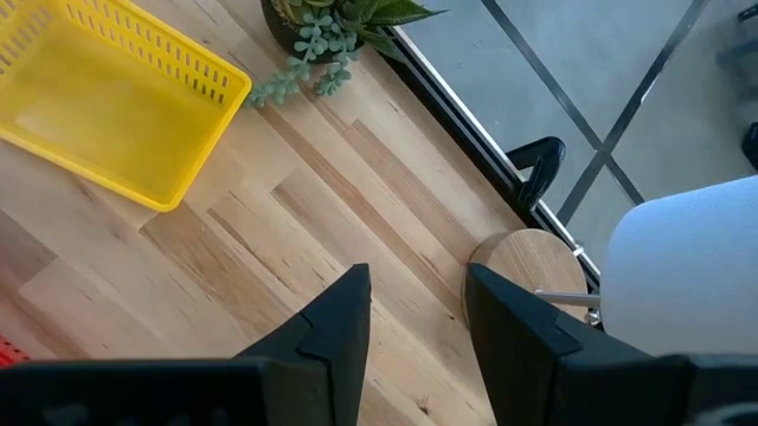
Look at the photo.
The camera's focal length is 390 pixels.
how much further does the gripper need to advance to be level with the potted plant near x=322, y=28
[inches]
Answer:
Approximately 9.4 in.
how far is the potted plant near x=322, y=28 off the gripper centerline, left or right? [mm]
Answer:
Left 59 mm.
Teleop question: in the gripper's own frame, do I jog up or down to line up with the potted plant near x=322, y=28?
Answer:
Up.
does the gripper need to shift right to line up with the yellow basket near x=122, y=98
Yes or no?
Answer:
No.
